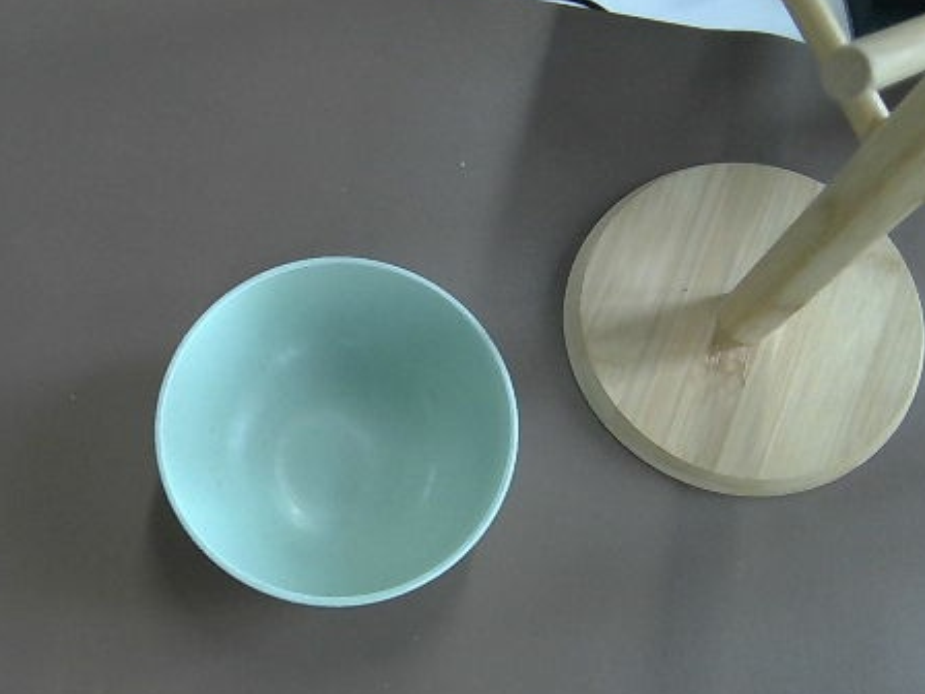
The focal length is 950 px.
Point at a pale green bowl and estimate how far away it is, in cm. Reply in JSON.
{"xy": [335, 422], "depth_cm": 40.3}
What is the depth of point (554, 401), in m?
0.412
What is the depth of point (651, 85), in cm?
45.0
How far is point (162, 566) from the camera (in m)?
0.399
